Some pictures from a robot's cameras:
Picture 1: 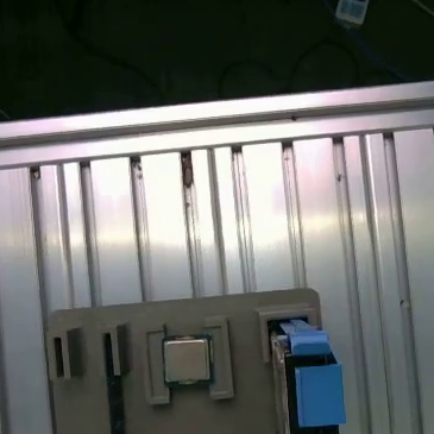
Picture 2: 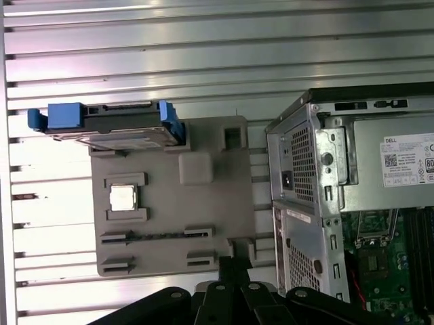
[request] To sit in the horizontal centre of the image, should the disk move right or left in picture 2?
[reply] right
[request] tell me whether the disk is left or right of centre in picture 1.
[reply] right
